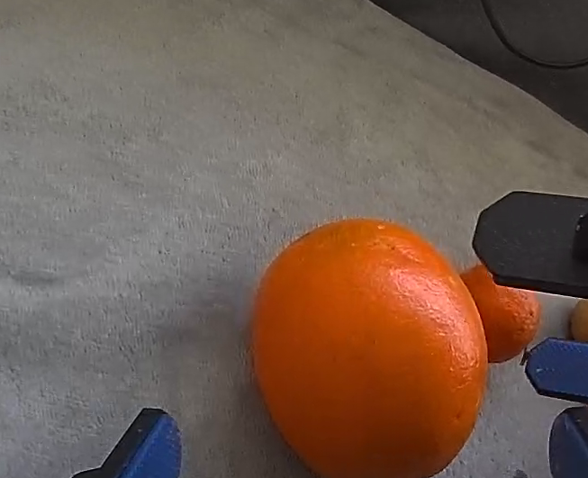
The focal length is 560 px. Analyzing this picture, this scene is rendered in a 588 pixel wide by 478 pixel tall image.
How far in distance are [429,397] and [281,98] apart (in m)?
0.135

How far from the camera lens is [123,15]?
8.02 inches

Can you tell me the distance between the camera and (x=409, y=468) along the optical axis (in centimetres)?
12.6

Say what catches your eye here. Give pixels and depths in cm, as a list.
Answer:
- grey blanket [63, 208]: 16.2 cm

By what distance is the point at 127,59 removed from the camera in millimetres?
195

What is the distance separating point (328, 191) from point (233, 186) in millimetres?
36

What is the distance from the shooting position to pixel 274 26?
232mm

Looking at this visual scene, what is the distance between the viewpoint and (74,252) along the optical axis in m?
0.158

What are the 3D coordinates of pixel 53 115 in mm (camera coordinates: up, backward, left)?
(42, -174, 83)

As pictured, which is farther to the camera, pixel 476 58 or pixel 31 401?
pixel 476 58

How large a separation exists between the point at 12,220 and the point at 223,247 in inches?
2.71

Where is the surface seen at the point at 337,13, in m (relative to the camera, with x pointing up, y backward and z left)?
(0.109, -0.251, -0.019)

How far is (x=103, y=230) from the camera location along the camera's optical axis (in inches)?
6.46

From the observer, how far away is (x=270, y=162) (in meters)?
0.199

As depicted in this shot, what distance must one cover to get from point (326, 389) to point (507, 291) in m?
0.082

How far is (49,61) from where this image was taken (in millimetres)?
182

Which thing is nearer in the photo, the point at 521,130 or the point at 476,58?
the point at 521,130

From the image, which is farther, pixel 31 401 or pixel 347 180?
pixel 347 180
